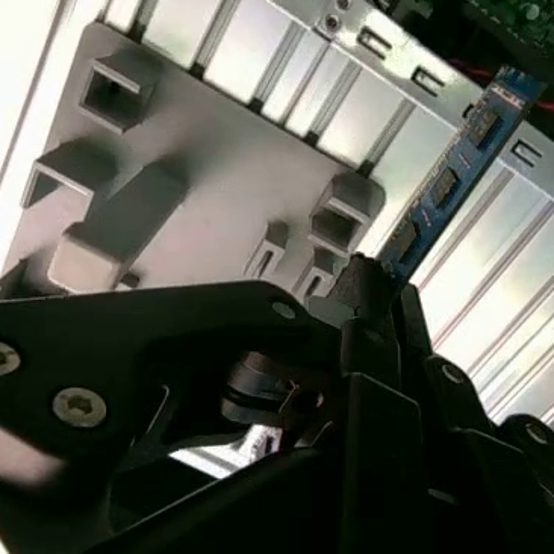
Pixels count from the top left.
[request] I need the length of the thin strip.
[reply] 5.6 cm.
